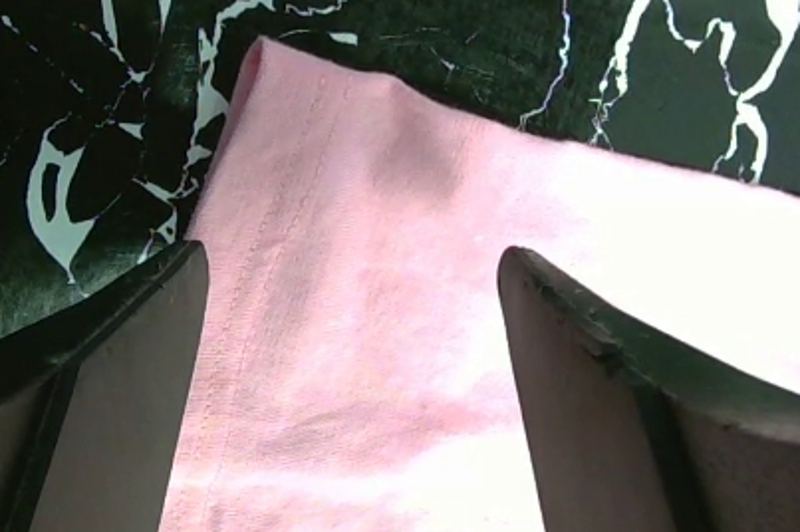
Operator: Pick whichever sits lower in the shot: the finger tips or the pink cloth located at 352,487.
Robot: the pink cloth located at 352,487
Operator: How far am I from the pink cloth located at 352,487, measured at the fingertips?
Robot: 78mm
